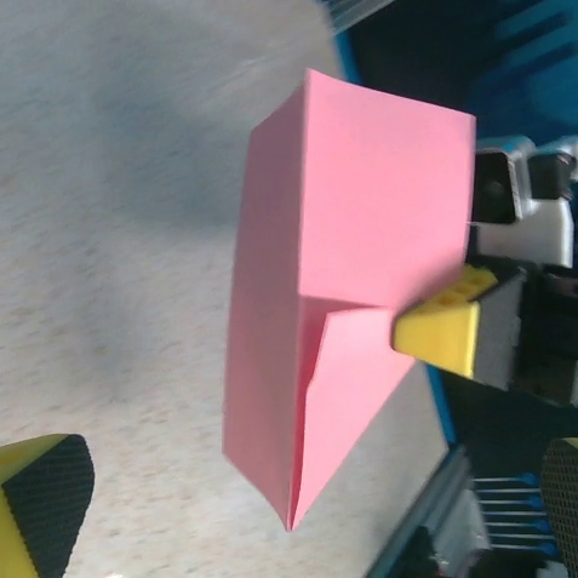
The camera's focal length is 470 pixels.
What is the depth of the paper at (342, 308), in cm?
20.1
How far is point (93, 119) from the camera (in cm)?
32.4
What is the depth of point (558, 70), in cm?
64.0
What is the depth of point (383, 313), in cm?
21.0
